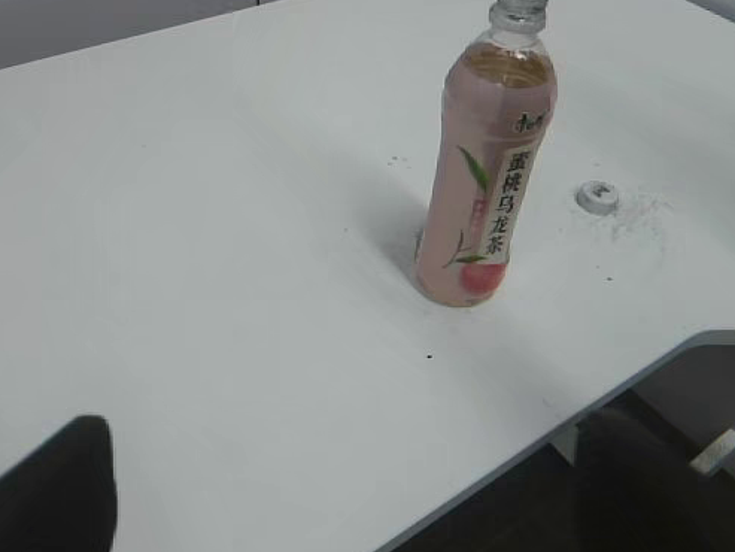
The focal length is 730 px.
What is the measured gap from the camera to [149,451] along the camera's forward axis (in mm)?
419

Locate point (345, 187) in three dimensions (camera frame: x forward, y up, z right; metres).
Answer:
(0.599, 0.073, -0.018)

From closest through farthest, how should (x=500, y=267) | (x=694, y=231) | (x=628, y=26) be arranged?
(x=500, y=267)
(x=694, y=231)
(x=628, y=26)

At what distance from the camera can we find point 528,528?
1.185m

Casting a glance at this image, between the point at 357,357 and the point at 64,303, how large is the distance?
20.3cm

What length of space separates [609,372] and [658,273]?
0.353 ft

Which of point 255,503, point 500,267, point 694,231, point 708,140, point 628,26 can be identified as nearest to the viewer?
point 255,503

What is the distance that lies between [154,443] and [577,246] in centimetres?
33.6

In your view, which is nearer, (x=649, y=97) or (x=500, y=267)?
(x=500, y=267)

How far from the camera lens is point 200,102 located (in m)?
0.676

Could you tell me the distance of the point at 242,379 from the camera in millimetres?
457

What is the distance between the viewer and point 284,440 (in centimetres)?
42.9

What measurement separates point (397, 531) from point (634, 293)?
0.251m

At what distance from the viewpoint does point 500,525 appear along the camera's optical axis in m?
1.185

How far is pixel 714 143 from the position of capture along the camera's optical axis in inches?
26.34

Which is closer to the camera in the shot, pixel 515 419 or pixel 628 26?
pixel 515 419

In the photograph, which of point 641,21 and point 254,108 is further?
point 641,21

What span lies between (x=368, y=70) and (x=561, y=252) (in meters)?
0.295

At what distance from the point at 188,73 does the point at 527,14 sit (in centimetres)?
41.4

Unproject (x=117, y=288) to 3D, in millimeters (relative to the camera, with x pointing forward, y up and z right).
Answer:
(505, -9, -175)

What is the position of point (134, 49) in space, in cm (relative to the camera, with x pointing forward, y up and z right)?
(73.8, 23.2, -23.9)

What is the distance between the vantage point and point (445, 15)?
826mm

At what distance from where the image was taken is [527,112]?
40.9cm
